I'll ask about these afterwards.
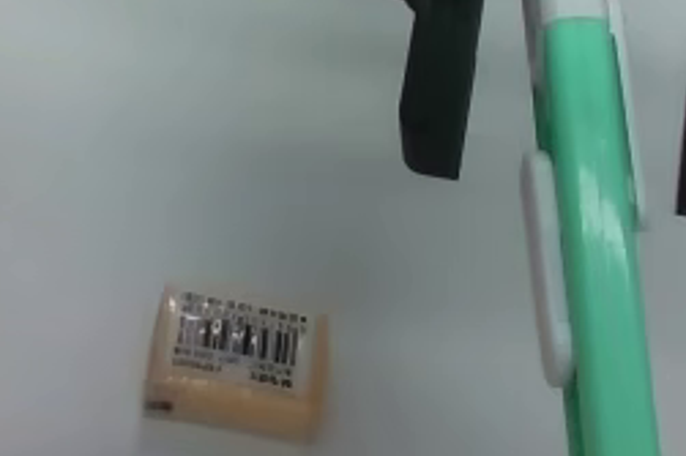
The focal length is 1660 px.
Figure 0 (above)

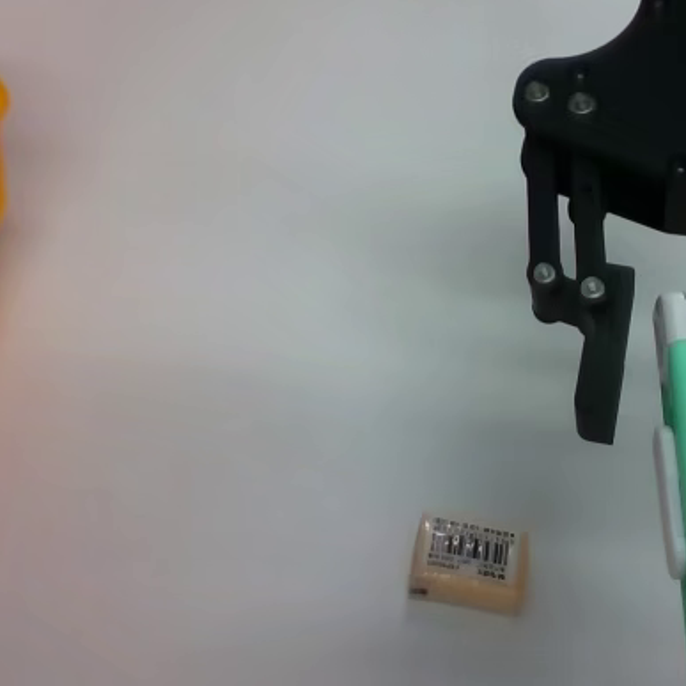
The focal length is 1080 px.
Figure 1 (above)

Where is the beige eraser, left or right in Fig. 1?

right

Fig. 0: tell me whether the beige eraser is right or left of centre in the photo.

left

